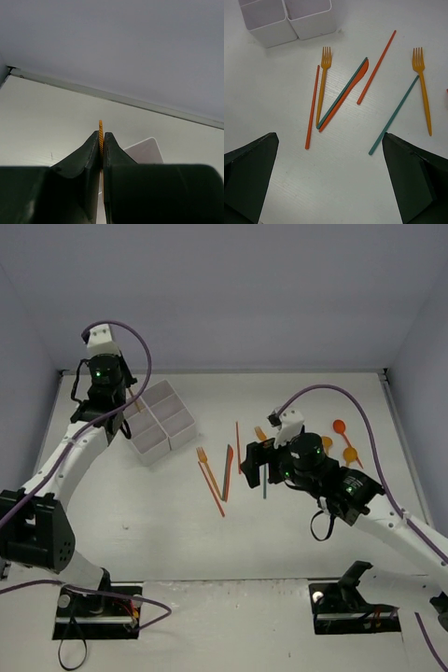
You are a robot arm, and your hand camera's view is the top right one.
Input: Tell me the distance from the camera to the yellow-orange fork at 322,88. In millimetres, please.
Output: 392
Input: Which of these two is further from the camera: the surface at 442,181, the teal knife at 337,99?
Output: teal knife at 337,99
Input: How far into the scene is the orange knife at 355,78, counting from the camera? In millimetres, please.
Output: 394
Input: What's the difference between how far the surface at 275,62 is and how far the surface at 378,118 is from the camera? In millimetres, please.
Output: 66
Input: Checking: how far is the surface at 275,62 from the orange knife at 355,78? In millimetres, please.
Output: 198
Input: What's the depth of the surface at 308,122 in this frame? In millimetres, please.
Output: 387
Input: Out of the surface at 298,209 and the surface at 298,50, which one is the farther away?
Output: surface at 298,50
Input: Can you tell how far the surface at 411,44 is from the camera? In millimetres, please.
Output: 395
